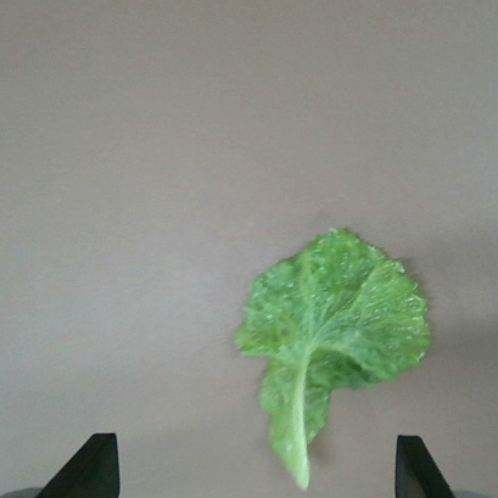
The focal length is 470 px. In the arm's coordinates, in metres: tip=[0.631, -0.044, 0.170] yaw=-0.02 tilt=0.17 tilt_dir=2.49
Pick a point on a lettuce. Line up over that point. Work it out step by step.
Lettuce: at (334, 325)
Going straight down, the gripper lands at: (305, 375)
Offset right in the picture ≈ 0.020 m
Offset up in the picture ≈ 0.034 m
Picture right, in the arm's axes = (cos(yaw), sin(yaw)) = (cos(-0.02), sin(-0.02)) = (1.000, -0.020)
Picture up, in the arm's axes = (-sin(yaw), cos(yaw)) = (0.020, 1.000)
Move = offset right × picture right + offset up × picture up = 0.020 × (1.000, -0.020) + 0.034 × (0.020, 1.000) = (0.021, 0.034) m
Target = tip + move = (0.631, -0.044) + (0.021, 0.034) = (0.652, -0.010) m
Length of the move = √(0.021² + 0.034²) = 0.040 m
Lined up before the move (within 0.02 m)? 0.040 ≥ 0.02, so no
